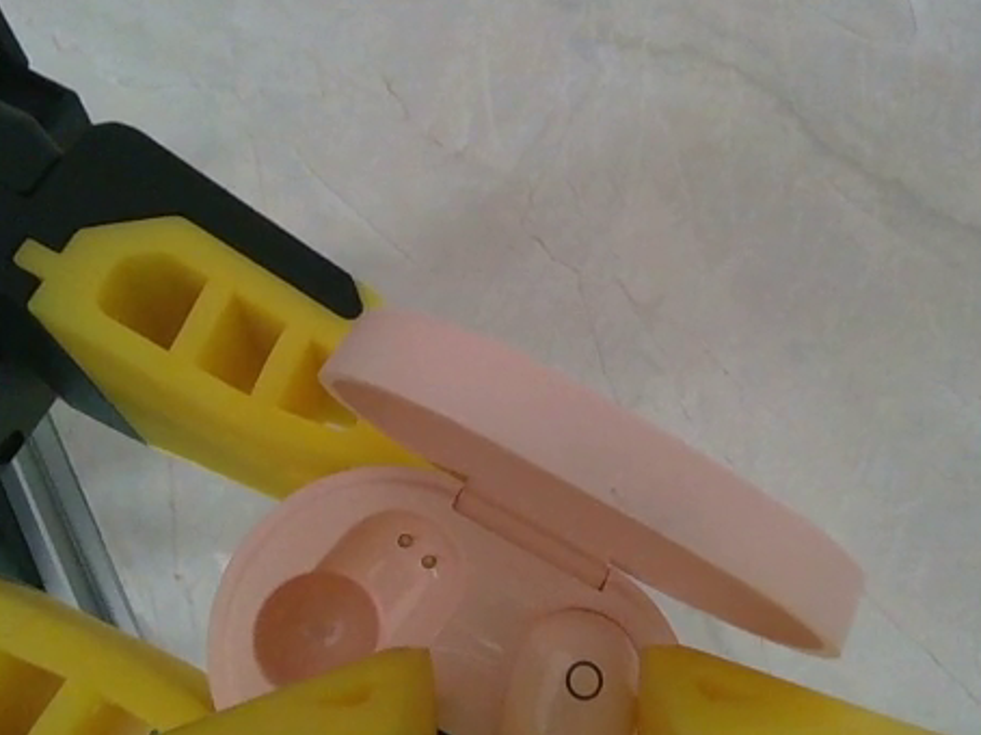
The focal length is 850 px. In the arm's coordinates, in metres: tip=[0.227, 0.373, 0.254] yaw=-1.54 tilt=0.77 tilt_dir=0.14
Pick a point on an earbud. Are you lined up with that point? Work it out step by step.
Earbud: at (575, 675)
Where the gripper would land if lowered straight down: (535, 689)
Error right in the picture ~ 0.005 m
Error up in the picture ~ 0.001 m
Picture right, in the arm's axes = (cos(yaw), sin(yaw)) = (cos(-1.54), sin(-1.54)) = (0.031, -1.000)
Picture up, in the arm's axes = (-sin(yaw), cos(yaw)) = (1.000, 0.031)
Move = error right * picture right + error up * picture up = 0.005 * (0.031, -1.000) + 0.001 * (1.000, 0.031) = (0.001, -0.005) m
Target = tip + move = (0.227, 0.373) + (0.001, -0.005) = (0.228, 0.368) m
Distance to move = sqrt(0.001**2 + (-0.005)**2) = 0.005 m
Lined up (within 0.02 m)? 0.005 < 0.02, so yes
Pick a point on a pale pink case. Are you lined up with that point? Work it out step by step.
Pale pink case: at (545, 476)
Where the gripper would land if lowered straight down: (535, 689)
Error right in the picture ~ 0.005 m
Error up in the picture ~ 0.019 m
Picture right, in the arm's axes = (cos(yaw), sin(yaw)) = (cos(-1.54), sin(-1.54)) = (0.031, -1.000)
Picture up, in the arm's axes = (-sin(yaw), cos(yaw)) = (1.000, 0.031)
Move = error right * picture right + error up * picture up = 0.005 * (0.031, -1.000) + 0.019 * (1.000, 0.031) = (0.019, -0.004) m
Target = tip + move = (0.227, 0.373) + (0.019, -0.004) = (0.246, 0.369) m
Distance to move = sqrt(0.019**2 + (-0.004)**2) = 0.019 m
Lined up (within 0.02 m)? 0.019 < 0.02, so yes
